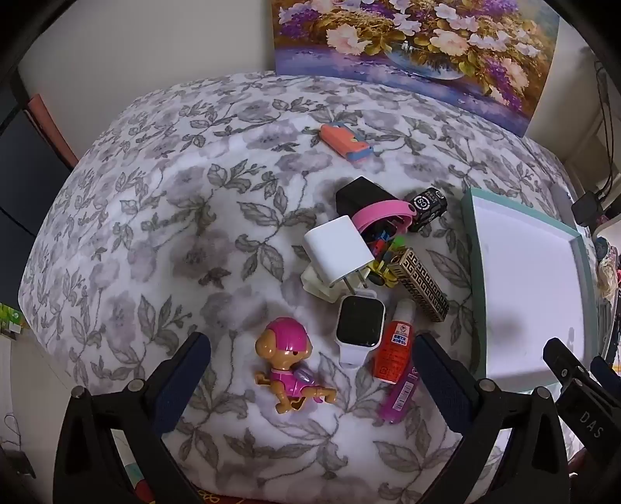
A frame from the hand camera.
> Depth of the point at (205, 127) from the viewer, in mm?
331 mm
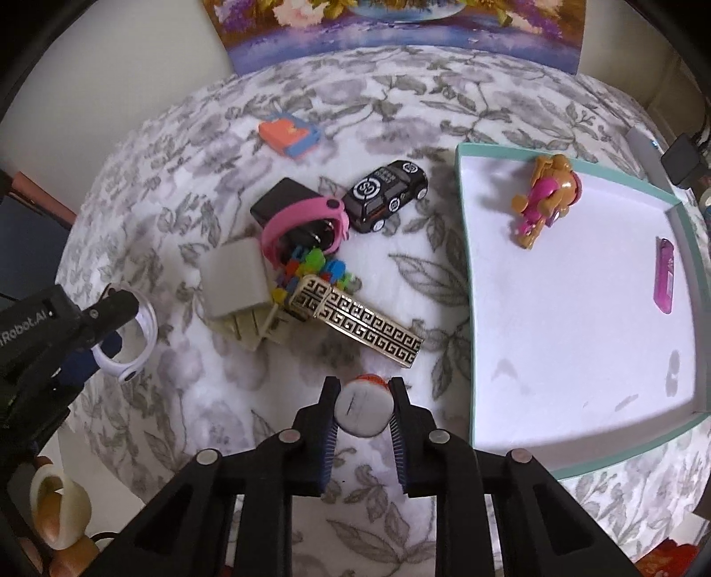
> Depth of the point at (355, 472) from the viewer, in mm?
160 mm
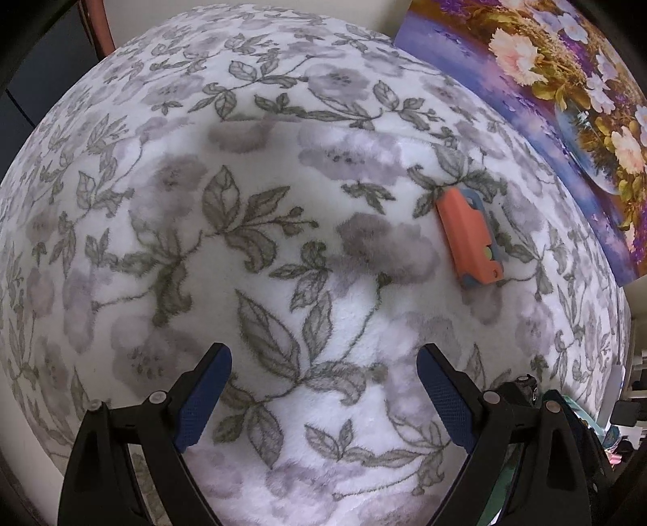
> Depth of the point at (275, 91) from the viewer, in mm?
174 mm
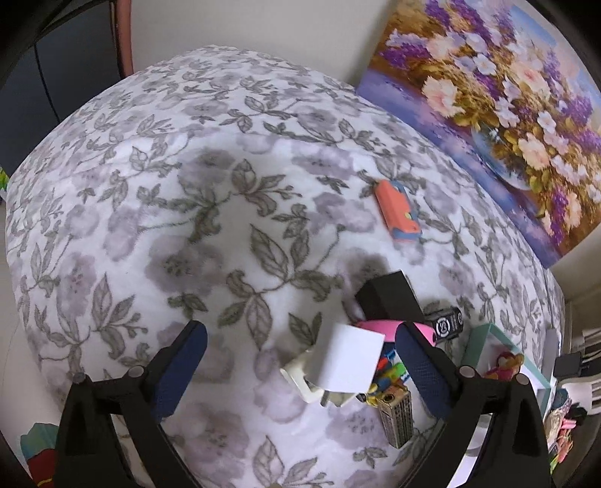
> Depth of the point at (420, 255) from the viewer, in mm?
234 mm
